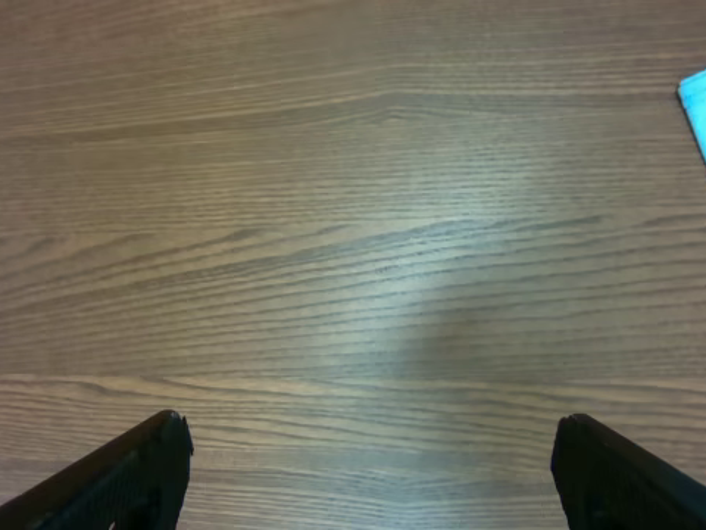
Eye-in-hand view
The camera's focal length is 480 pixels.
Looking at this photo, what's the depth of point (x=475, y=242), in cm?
35.5 cm.
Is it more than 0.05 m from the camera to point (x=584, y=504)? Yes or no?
Yes.
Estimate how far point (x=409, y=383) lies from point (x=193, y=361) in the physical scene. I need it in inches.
6.9 in.
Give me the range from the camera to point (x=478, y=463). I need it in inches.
13.7 in.
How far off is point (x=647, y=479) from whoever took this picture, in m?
0.064 m.
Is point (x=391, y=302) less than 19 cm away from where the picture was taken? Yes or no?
No.
